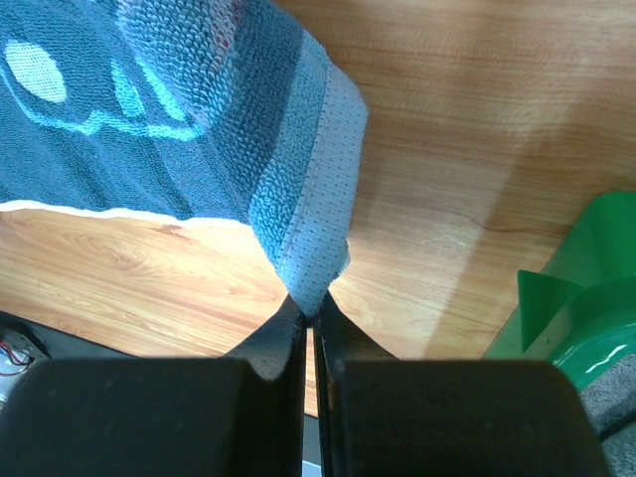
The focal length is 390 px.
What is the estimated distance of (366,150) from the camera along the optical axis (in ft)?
0.46

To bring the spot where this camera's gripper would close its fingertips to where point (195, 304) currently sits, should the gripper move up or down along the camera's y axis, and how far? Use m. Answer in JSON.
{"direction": "down", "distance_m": 0.026}

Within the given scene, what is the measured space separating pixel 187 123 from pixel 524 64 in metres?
0.11

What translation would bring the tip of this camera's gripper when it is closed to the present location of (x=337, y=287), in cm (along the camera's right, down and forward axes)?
(1.3, 0.6, 5.0)

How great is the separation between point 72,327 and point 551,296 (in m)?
0.42

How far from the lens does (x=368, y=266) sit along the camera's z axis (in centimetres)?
18.1

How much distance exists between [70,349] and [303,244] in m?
0.43

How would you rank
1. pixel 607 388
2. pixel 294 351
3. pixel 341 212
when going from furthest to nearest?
pixel 607 388, pixel 341 212, pixel 294 351

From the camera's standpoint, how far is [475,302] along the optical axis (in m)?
0.17

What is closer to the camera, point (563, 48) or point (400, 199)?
point (563, 48)

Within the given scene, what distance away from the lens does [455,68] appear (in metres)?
0.11

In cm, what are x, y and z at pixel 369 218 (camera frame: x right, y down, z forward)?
(2.3, -0.8, 16.1)

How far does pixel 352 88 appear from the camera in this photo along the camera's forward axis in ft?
0.38

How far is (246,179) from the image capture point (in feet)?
0.35

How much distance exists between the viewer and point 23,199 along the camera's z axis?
0.22 meters

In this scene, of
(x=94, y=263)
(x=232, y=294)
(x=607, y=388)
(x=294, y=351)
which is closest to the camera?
(x=294, y=351)

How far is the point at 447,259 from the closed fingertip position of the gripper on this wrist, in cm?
6.0

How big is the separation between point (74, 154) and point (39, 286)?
0.22m

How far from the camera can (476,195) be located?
0.14 meters

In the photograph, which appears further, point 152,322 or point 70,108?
point 152,322

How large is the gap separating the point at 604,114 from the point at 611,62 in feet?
0.05

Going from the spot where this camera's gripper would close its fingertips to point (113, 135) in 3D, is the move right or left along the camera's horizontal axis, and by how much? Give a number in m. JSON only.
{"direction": "left", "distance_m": 0.085}

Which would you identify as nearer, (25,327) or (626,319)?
(626,319)

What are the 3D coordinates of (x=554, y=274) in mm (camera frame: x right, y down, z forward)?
(84, 13, 134)

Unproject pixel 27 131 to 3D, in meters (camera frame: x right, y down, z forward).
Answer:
(-0.136, -0.050, 0.180)

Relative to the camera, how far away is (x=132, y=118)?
0.507ft

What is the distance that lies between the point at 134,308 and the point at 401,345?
0.681 ft
